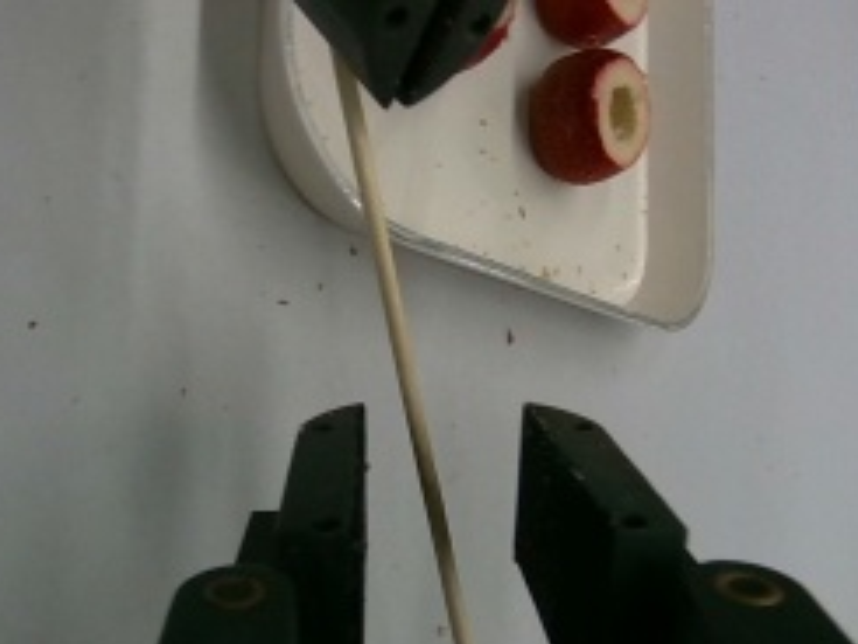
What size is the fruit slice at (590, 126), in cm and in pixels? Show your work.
Real span ≈ 2.9 cm
Endpoints: (590, 50), (590, 180)
Span in pixels = 180 − 50 = 130 px
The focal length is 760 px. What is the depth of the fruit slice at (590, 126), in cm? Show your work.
Depth = focal length × real span ÷ span in pixels = 760 × 2.9 ÷ 130 = 17.0 cm
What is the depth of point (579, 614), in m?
0.081
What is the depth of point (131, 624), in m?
0.119
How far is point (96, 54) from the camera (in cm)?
11.8
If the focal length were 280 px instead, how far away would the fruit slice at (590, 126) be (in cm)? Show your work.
Depth = focal length × real span ÷ span in pixels = 280 × 2.9 ÷ 130 = 6.2 cm
